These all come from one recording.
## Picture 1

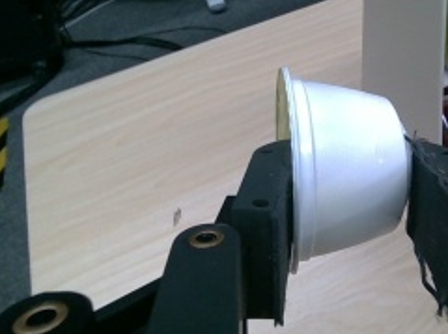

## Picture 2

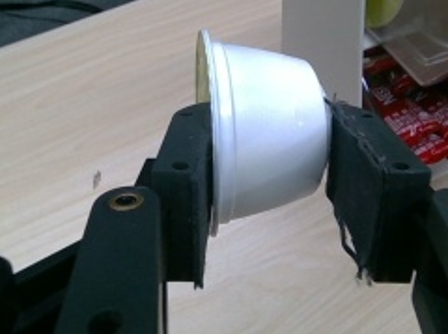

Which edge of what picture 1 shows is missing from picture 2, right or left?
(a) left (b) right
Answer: a
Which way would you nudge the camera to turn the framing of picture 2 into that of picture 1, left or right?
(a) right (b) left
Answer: b
